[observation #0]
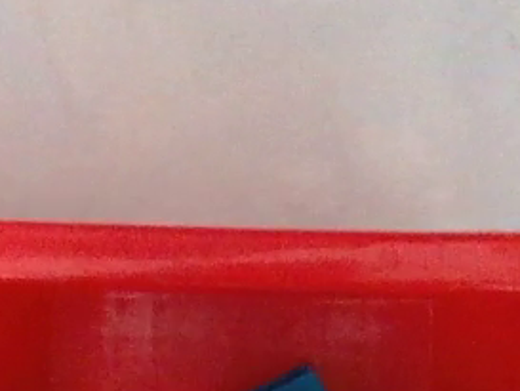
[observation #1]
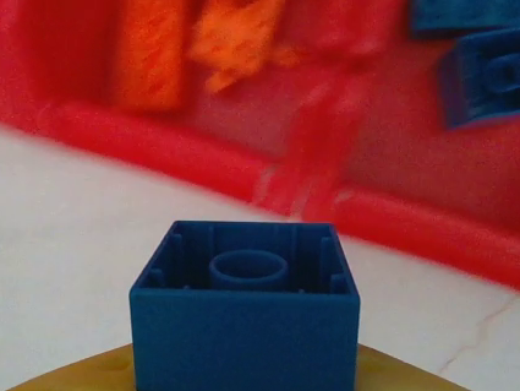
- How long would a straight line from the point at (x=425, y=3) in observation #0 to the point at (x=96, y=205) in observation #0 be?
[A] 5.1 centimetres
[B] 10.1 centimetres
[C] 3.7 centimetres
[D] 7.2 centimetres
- B
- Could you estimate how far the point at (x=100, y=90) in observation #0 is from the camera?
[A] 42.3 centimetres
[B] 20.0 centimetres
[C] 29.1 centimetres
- B
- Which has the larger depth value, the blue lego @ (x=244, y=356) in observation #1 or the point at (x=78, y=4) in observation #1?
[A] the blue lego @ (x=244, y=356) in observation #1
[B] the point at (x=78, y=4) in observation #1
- B
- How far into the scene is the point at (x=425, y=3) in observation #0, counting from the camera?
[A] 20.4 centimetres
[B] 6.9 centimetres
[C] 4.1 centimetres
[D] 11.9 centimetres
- A
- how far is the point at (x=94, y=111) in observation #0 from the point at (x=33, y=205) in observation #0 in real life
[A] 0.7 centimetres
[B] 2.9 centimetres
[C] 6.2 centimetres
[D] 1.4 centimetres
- B
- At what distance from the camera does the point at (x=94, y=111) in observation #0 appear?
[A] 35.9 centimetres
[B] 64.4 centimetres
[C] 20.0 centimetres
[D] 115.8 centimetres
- C
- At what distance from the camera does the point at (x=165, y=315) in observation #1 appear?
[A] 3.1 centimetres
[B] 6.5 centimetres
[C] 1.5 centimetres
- B
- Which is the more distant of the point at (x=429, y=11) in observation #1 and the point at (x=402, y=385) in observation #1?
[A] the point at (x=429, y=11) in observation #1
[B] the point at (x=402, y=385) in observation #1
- A
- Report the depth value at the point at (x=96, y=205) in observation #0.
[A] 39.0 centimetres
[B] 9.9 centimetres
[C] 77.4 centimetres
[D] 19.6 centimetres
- D
